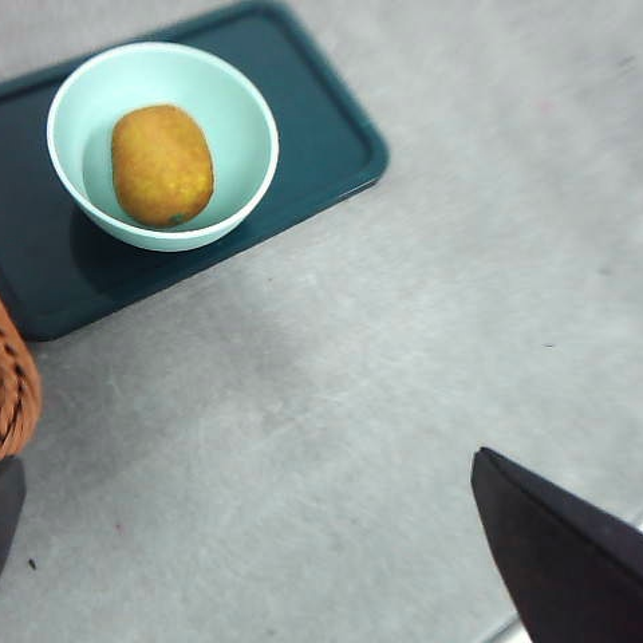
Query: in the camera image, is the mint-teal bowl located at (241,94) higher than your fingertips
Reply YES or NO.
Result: YES.
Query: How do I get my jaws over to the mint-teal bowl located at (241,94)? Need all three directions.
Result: Left 0.7 cm, up 7.1 cm, forward 27.1 cm.
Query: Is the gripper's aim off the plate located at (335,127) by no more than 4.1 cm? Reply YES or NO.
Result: NO.
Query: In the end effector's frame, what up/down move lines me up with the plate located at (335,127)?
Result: Up 5.0 cm.
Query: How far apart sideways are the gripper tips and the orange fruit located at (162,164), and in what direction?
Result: Left 4.9 cm.
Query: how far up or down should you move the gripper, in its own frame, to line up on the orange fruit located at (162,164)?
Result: Up 3.6 cm.
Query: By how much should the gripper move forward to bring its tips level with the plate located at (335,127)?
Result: 32.5 cm.
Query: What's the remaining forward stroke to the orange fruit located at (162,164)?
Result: 23.4 cm.
